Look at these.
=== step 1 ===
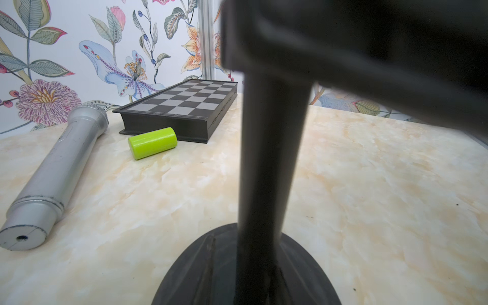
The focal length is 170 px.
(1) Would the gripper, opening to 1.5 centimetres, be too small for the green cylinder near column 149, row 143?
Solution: Yep
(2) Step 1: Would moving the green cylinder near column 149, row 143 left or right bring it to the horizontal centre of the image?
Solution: Right
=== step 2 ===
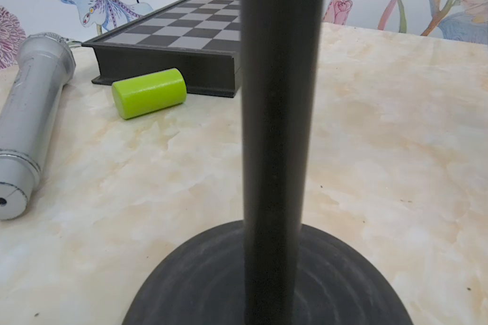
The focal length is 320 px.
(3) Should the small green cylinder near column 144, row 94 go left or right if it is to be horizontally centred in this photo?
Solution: Right
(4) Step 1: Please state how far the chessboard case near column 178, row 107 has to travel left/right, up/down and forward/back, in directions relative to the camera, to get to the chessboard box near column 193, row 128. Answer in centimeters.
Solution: Right by 3.8 centimetres, then down by 4.0 centimetres, then back by 3.6 centimetres
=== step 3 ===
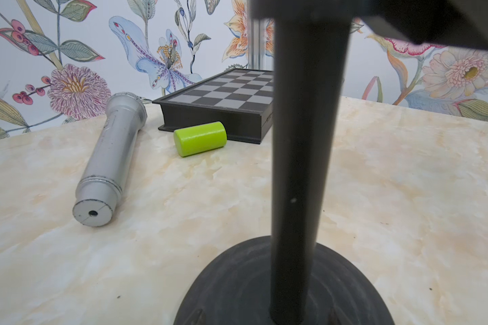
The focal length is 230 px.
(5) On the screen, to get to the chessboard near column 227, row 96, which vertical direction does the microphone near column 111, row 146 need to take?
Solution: Up
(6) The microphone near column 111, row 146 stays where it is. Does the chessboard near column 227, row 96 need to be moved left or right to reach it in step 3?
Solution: Left
